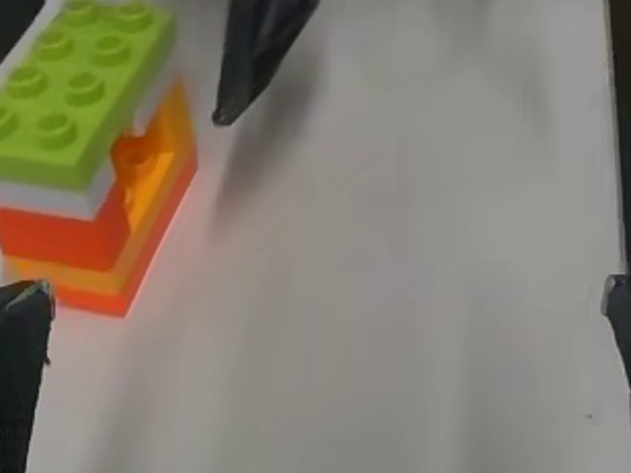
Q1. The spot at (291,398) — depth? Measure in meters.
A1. 0.184 meters

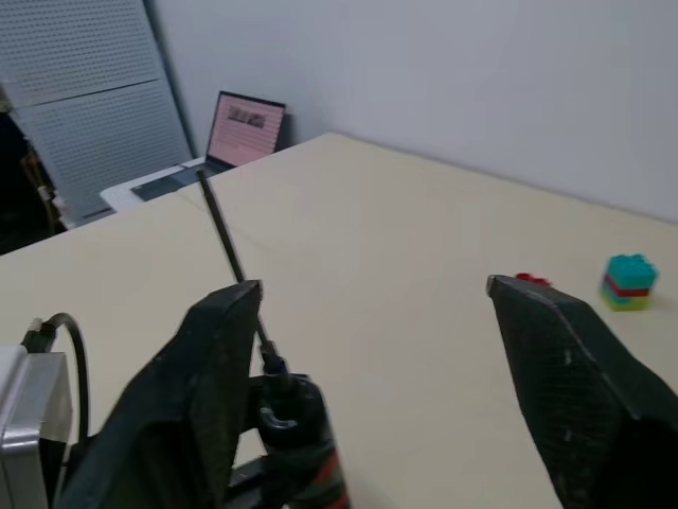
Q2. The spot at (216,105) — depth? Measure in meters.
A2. 1.109 meters

